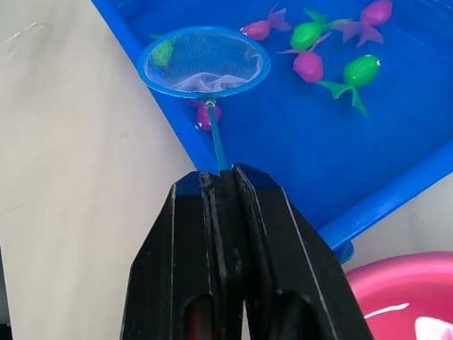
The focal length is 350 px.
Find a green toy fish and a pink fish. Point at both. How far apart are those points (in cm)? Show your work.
Green toy fish: pixel (306, 34), depth ≈ 23.8 cm
Pink fish: pixel (375, 12), depth ≈ 23.2 cm
Gap across the image ≈ 4.7 cm
Depth gap = 23.8 - 23.2 = 0.6 cm
Total distance = sqrt(gap across the image^2 + depth gap^2) = sqrt(4.7^2 + 0.6^2) = 4.7 cm
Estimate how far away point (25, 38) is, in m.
0.41
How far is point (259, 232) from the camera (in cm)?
6.4
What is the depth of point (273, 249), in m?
0.06
